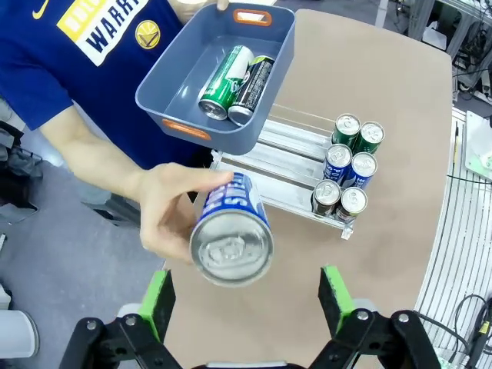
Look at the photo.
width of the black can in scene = 3.4 centimeters
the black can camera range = 40.6 centimeters
